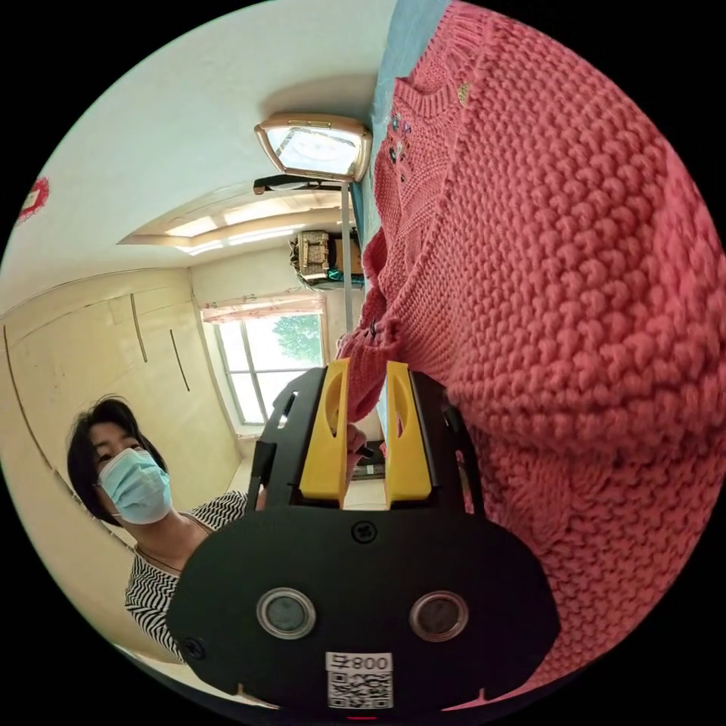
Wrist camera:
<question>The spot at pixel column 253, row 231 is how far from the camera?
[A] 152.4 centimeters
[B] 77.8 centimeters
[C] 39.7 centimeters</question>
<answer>A</answer>
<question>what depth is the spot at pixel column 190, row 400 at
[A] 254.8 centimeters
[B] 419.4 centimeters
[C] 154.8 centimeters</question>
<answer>A</answer>
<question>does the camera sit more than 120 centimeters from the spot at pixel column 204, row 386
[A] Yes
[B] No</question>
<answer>A</answer>
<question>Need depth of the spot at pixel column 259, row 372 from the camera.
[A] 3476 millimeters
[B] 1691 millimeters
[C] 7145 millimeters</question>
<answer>A</answer>
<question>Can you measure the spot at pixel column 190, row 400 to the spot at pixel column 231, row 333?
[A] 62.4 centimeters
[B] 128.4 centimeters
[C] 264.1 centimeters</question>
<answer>B</answer>
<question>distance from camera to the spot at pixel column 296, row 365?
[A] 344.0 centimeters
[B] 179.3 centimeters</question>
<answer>A</answer>
